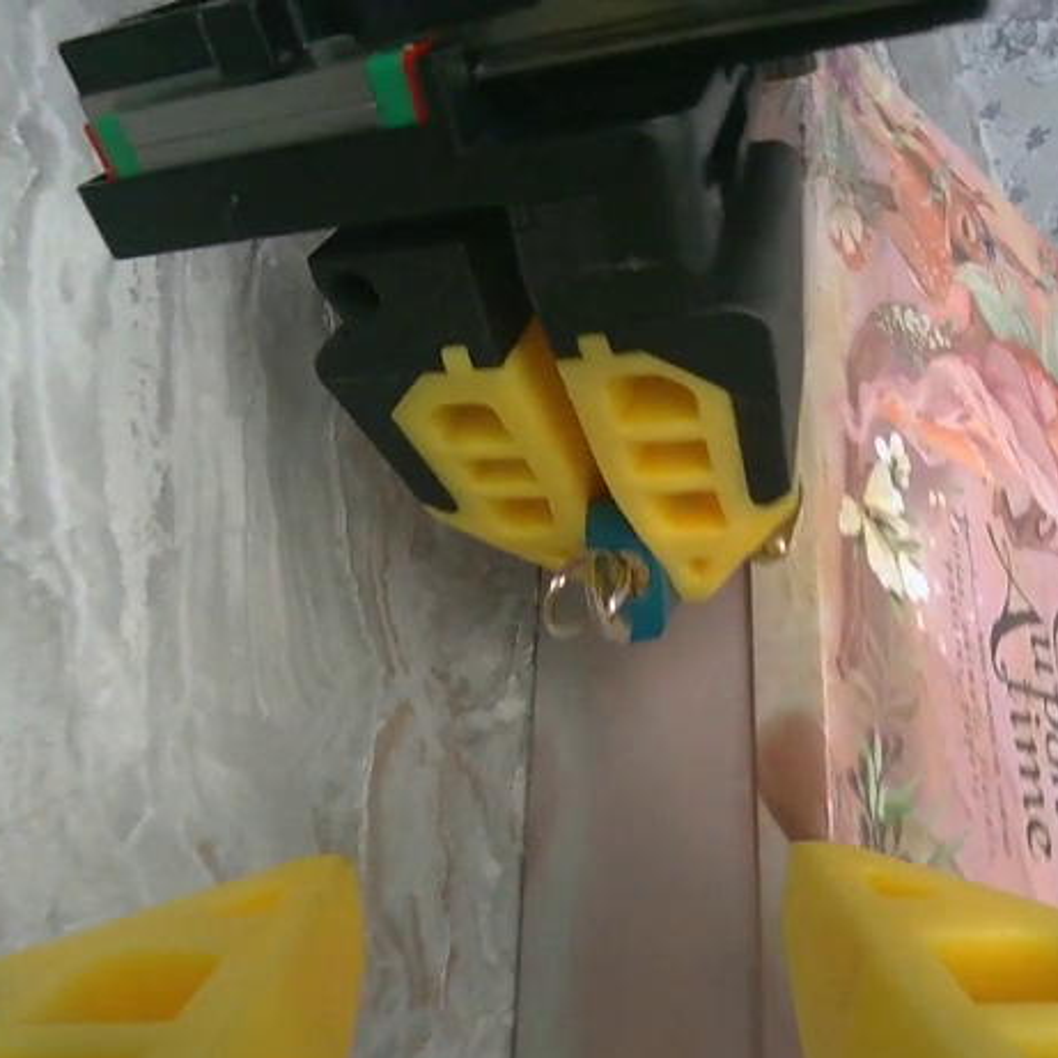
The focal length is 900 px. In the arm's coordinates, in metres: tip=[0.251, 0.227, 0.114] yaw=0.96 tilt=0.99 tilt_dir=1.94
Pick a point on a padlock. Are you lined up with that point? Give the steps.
Padlock: at (620, 551)
Going straight down, the gripper lands at: (229, 879)
Offset right in the picture ~ 0.028 m
Offset up in the picture ~ 0.048 m
Picture right, in the arm's axes = (cos(yaw), sin(yaw)) = (cos(0.96), sin(0.96)) = (0.574, 0.819)
Picture up, in the arm's axes = (-sin(yaw), cos(yaw)) = (-0.819, 0.574)
Move = offset right * picture right + offset up * picture up = 0.028 * (0.574, 0.819) + 0.048 * (-0.819, 0.574) = (-0.023, 0.050) m
Goal = tip + move = (0.251, 0.227) + (-0.023, 0.050) = (0.228, 0.277) m
Length of the move = sqrt((-0.023)**2 + 0.050**2) = 0.055 m
Lined up (within 0.02 m)? 0.055 >= 0.02, so no
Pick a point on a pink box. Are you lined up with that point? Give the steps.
Pink box: at (974, 460)
Going straight down, the gripper lands at: (229, 879)
Offset right in the picture ~ 0.131 m
Offset up in the picture ~ 0.088 m
Picture right, in the arm's axes = (cos(yaw), sin(yaw)) = (cos(0.96), sin(0.96)) = (0.574, 0.819)
Picture up, in the arm's axes = (-sin(yaw), cos(yaw)) = (-0.819, 0.574)
Move = offset right * picture right + offset up * picture up = 0.131 * (0.574, 0.819) + 0.088 * (-0.819, 0.574) = (0.003, 0.158) m
Goal = tip + move = (0.251, 0.227) + (0.003, 0.158) = (0.254, 0.385) m
Length of the move = sqrt(0.003**2 + 0.158**2) = 0.158 m
Lined up (within 0.02 m)? 0.158 >= 0.02, so no
